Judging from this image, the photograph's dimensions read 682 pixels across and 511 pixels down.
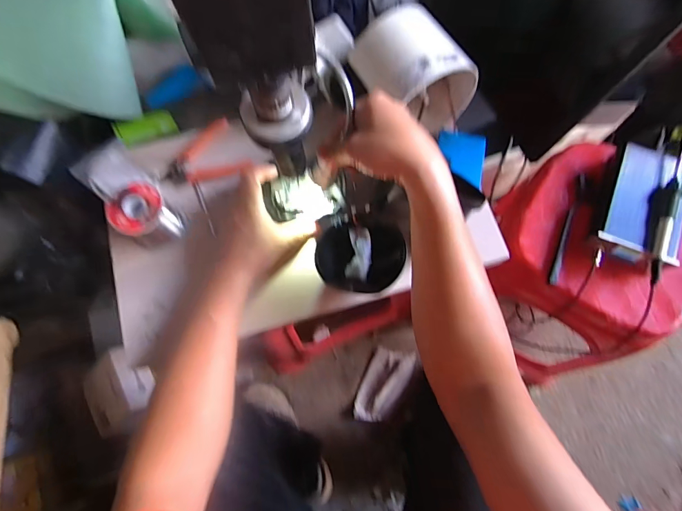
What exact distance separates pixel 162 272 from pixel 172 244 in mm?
39

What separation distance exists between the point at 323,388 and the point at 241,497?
0.43m

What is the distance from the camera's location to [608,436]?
0.82m

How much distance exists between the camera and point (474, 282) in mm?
359

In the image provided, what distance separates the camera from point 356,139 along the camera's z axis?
35.0 cm

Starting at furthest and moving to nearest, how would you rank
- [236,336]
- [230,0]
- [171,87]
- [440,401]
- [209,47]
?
[171,87]
[236,336]
[440,401]
[209,47]
[230,0]

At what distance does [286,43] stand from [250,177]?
0.25 metres

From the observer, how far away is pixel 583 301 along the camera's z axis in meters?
0.50

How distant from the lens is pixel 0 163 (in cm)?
71.2

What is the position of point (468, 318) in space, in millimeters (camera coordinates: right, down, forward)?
(120, 59, 352)

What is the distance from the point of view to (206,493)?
39.6 centimetres

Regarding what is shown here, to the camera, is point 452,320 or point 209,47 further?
point 452,320

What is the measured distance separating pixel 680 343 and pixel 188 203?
106.6 cm

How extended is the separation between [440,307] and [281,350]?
0.46 meters

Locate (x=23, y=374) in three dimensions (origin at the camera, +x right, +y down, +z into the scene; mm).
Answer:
(-630, 237, 802)

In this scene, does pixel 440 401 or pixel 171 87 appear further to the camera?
pixel 171 87

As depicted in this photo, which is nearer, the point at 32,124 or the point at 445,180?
the point at 445,180

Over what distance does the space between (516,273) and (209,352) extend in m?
0.43

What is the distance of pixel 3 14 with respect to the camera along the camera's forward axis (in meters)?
0.64

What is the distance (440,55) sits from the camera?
41.7cm

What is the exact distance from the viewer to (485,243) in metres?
0.51

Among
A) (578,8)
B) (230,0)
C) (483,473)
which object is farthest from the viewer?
(578,8)

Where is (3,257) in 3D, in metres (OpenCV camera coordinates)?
(-0.648, 0.003, 0.779)
